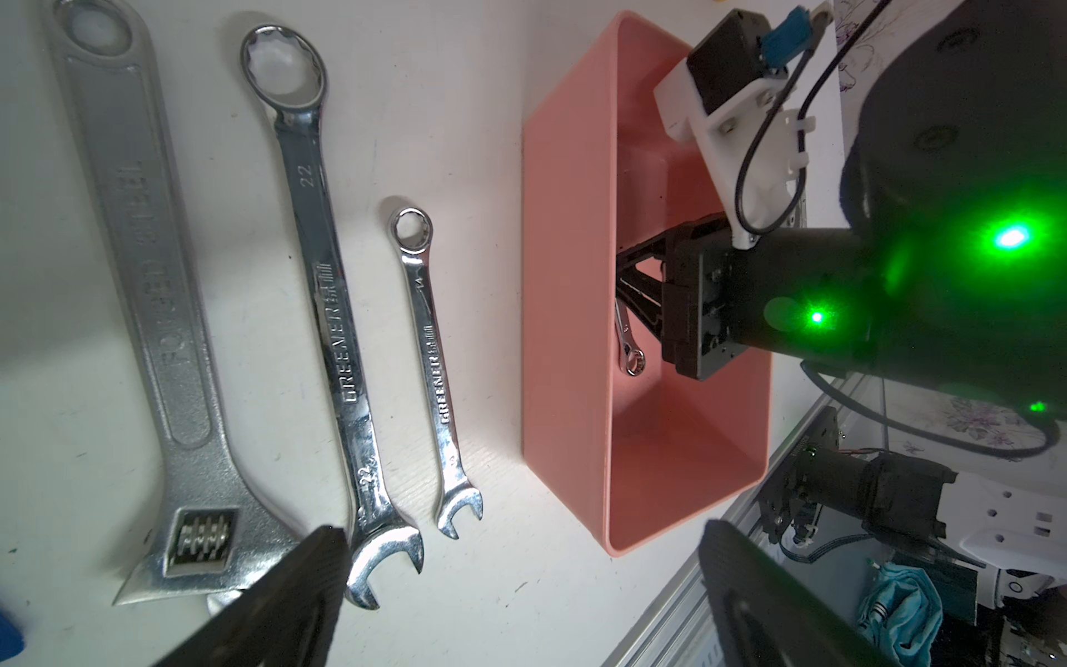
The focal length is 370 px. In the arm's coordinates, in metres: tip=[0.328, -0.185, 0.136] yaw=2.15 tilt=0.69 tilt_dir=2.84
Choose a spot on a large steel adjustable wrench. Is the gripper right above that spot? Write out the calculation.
Large steel adjustable wrench: at (144, 288)
Going straight down, the gripper lands at: (402, 419)
Error right in the picture ~ -0.096 m
Error up in the picture ~ 0.063 m
Picture right, in the arm's axes = (cos(yaw), sin(yaw)) = (cos(2.15), sin(2.15)) = (-0.547, 0.837)
Picture up, in the arm's axes = (-sin(yaw), cos(yaw)) = (-0.837, -0.547)
Move = error right * picture right + error up * picture up = -0.096 * (-0.547, 0.837) + 0.063 * (-0.837, -0.547) = (0.000, -0.115) m
New position = tip + move = (0.328, -0.185) + (0.000, -0.115) = (0.328, -0.300) m
Distance to move = sqrt(0.000**2 + (-0.115)**2) = 0.115 m
Lined up (within 0.02 m)? 0.115 >= 0.02, so no
